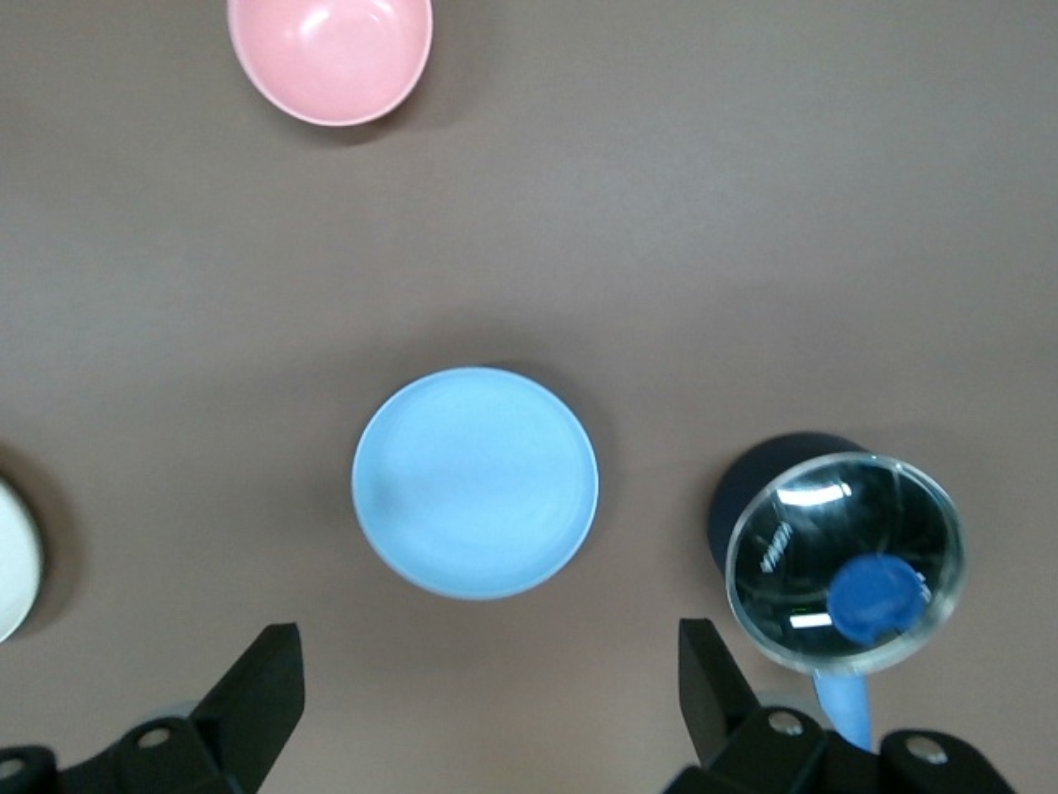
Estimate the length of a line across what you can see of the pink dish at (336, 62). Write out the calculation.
True span ~ 12.5 cm
Edge pixels: (242, 62), (425, 62)
Span in pixels = 425 - 242 = 183 px
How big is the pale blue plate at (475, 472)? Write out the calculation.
True span ~ 19.9 cm
Edge pixels: (352, 483), (597, 483)
Span in pixels = 597 - 352 = 245 px
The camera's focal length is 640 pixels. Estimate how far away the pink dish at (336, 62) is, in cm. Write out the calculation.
Distance = focal length * true span / span in pixels = 640 * 12.5 / 183 = 43.7 cm
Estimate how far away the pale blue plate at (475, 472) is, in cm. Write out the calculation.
Distance = focal length * true span / span in pixels = 640 * 19.9 / 245 = 52.0 cm
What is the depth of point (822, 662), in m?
0.473
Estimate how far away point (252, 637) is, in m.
0.575
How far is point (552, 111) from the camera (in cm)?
47.7
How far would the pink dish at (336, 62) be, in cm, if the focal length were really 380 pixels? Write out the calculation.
Distance = focal length * true span / span in pixels = 380 * 12.5 / 183 = 26.0 cm
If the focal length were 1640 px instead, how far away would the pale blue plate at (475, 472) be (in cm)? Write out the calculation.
Distance = focal length * true span / span in pixels = 1640 * 19.9 / 245 = 133.2 cm
